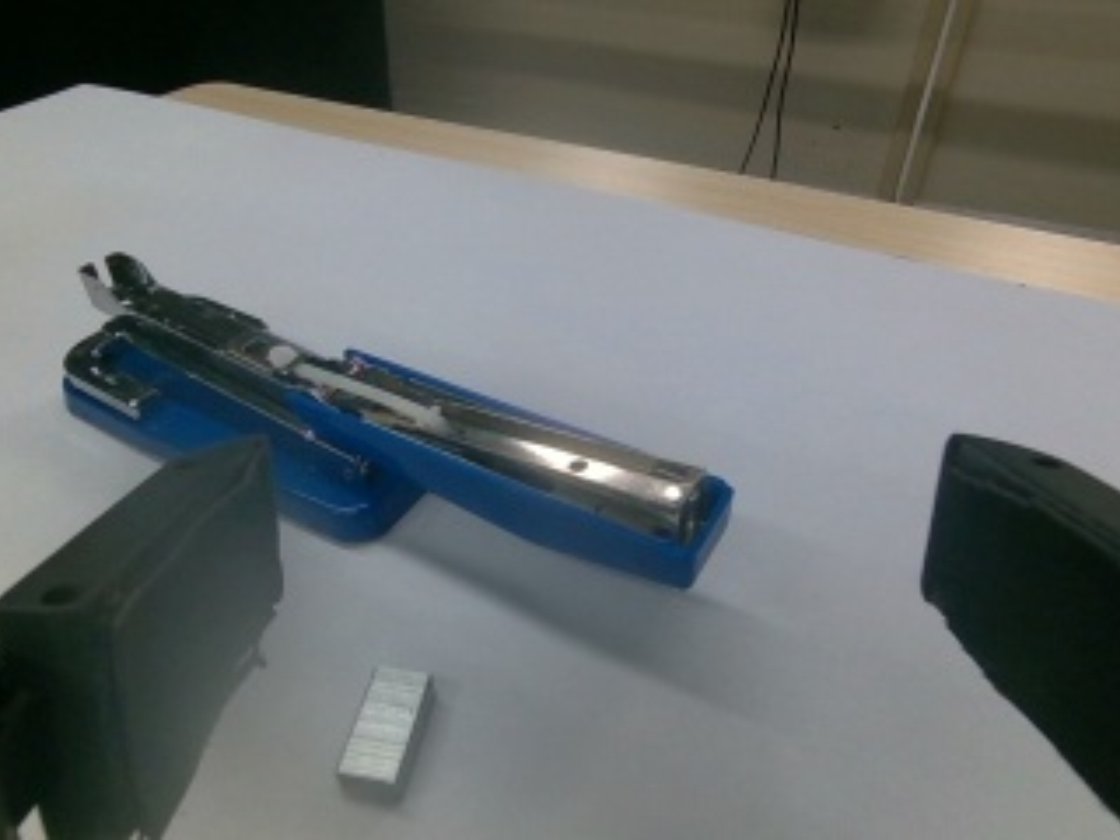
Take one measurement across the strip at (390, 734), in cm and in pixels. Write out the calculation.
Actual size ~ 1.4 cm
Opposite edges: (354, 723), (417, 743)
Apparent size = sqrt((417 - 354)**2 + (743 - 723)**2) = 66 px
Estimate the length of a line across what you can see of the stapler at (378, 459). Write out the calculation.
Actual size ~ 4.7 cm
Opposite edges: (349, 540), (412, 370)
Apparent size = sqrt((412 - 349)**2 + (540 - 370)**2) = 181 px
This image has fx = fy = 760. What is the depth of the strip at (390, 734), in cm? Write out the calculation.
Depth = focal length * actual size / apparent size = 760 * 1.4 / 66 = 16.1 cm
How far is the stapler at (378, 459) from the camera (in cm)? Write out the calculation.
Depth = focal length * actual size / apparent size = 760 * 4.7 / 181 = 19.7 cm
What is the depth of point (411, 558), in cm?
19.5
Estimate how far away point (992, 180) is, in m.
1.234
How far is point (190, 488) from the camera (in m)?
0.079
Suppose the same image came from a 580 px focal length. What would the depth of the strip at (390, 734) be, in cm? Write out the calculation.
Depth = focal length * actual size / apparent size = 580 * 1.4 / 66 = 12.3 cm
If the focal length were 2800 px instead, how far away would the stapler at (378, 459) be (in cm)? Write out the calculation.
Depth = focal length * actual size / apparent size = 2800 * 4.7 / 181 = 72.7 cm
